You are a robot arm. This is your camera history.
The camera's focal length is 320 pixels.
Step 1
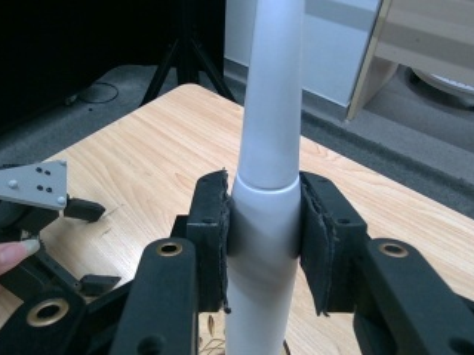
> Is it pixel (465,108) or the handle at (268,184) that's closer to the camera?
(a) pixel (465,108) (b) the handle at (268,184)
b
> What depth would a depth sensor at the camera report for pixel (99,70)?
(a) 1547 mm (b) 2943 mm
a
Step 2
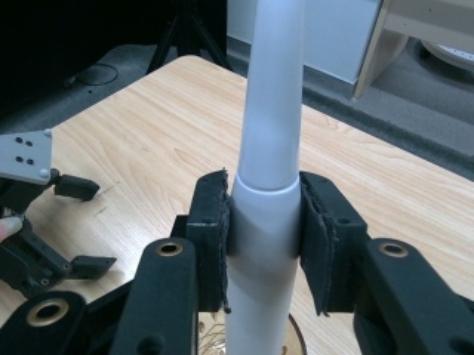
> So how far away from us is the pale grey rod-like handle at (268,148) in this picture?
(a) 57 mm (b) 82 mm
b
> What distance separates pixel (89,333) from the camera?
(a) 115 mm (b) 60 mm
b
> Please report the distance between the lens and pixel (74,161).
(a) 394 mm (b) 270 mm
a
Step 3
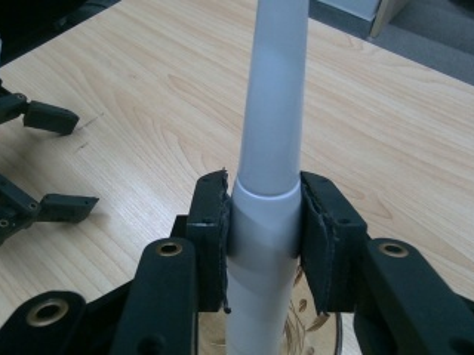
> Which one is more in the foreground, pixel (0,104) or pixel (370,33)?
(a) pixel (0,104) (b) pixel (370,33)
a
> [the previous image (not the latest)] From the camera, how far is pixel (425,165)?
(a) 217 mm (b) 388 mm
b
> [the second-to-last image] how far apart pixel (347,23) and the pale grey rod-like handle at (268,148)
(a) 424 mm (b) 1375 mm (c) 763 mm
b
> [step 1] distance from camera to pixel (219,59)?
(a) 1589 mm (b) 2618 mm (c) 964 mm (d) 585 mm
a
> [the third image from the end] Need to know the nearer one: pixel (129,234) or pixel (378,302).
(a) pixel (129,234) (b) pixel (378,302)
b
